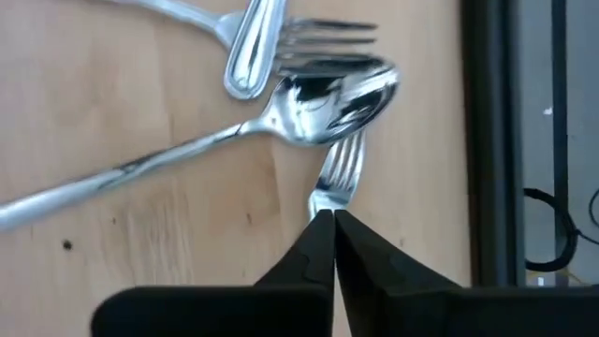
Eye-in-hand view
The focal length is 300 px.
am i right that pixel 96,109 is further from camera than pixel 395,113
=> No.
am i right that pixel 76,104 is further from camera than pixel 510,40
=> No.
What's the depth of the fork located at 339,173 in this frame (cm)? Leave out the unit.
=> 15.6
What's the range from the camera to pixel 251,95 (cm)? Leave out the unit.
=> 14.5
In this picture, how far from the camera is pixel 146,38 (cm)? Leave out the unit.
=> 13.5
Distance of pixel 82,235 from the lens (cm)? Leave out the unit.
=> 13.7
